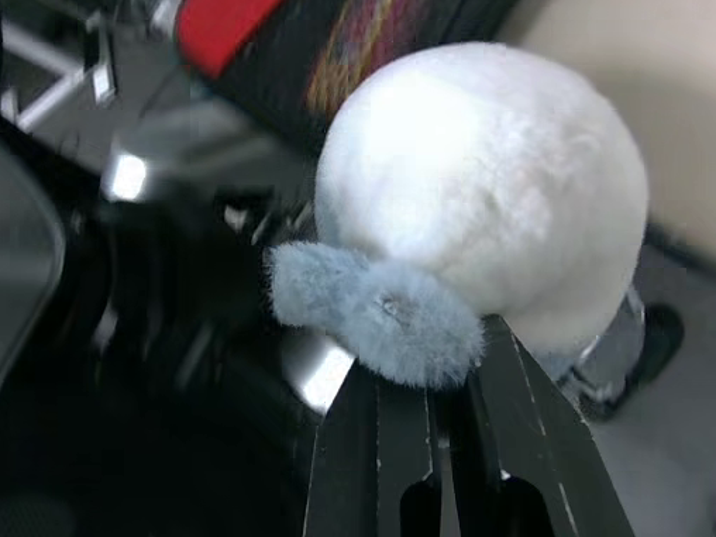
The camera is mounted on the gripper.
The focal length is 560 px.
camera-to-surface at (461, 355) distance - 7.0 centimeters
camera range gap the surface at (608, 303) over the surface at (384, 298) - 2.5 centimeters
the surface at (532, 315) depth - 8.5 centimeters
the surface at (516, 254)-to-surface at (143, 182) depth gap - 29.7 centimeters
depth at the surface at (557, 124) - 8.4 centimeters
